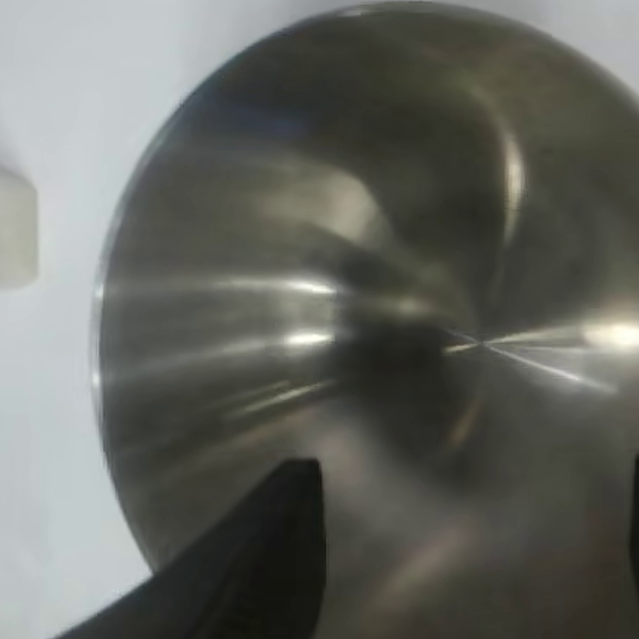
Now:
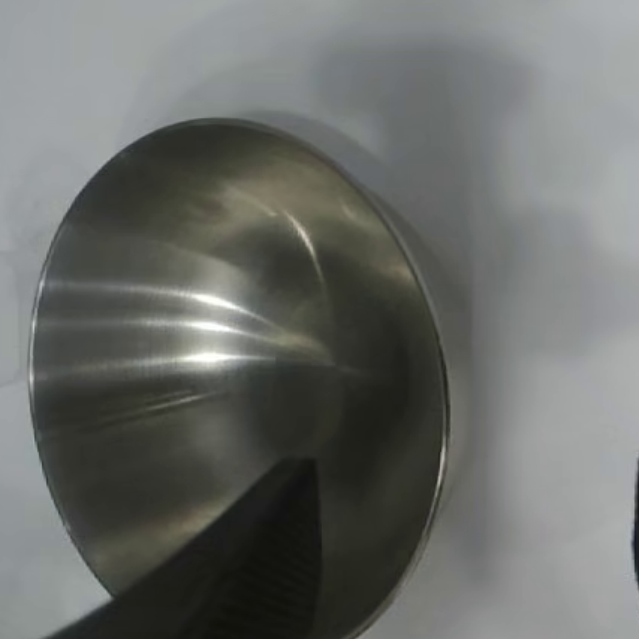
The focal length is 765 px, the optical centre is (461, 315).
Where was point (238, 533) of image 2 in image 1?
on the gripper
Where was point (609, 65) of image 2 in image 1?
out of view
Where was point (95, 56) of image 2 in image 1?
out of view
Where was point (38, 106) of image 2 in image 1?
out of view
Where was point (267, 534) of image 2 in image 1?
on the gripper
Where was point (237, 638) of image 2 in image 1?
on the gripper
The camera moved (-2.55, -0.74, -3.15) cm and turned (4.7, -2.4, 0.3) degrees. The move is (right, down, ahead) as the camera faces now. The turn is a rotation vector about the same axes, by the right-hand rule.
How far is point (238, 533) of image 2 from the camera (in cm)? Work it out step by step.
Match in image 1: it moves with the camera, so can't triangulate
Depth by eye ≈ 9.3 cm
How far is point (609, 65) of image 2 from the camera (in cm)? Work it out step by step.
Match in image 1: out of view, so can't triangulate
Depth by eye ≈ 30.1 cm
